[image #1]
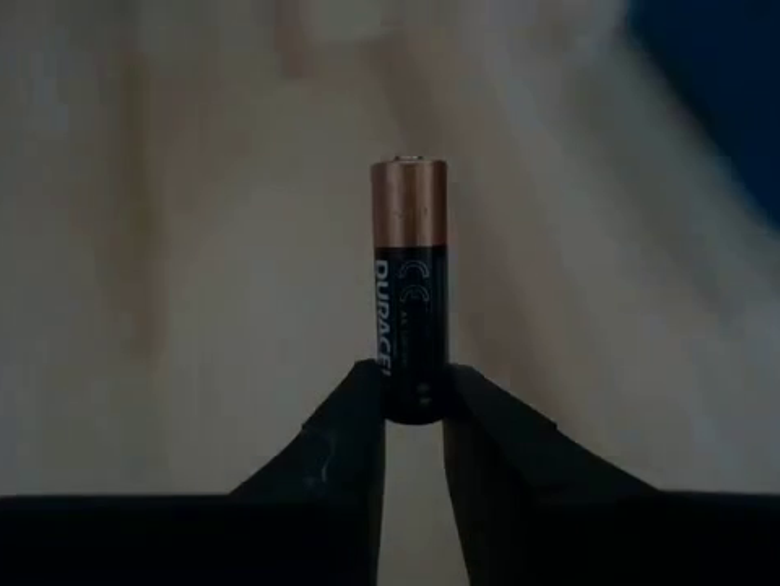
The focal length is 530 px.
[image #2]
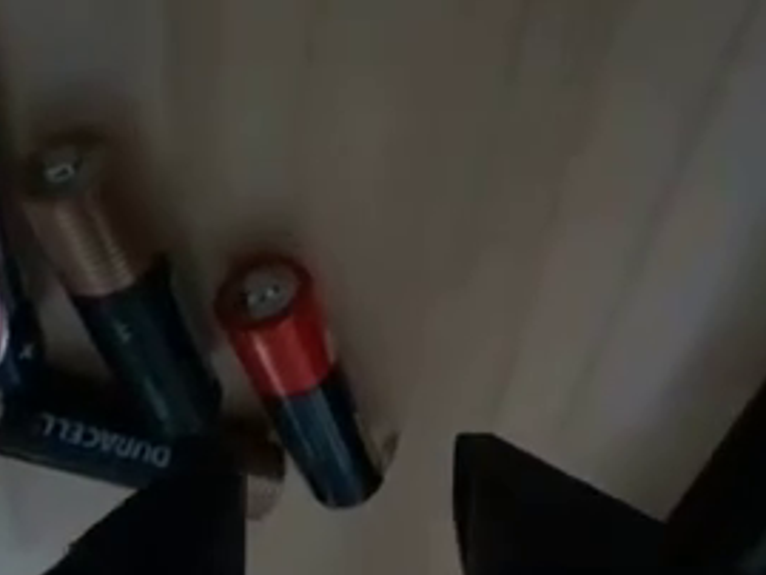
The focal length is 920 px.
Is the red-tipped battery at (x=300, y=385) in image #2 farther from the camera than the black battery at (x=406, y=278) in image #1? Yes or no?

Yes

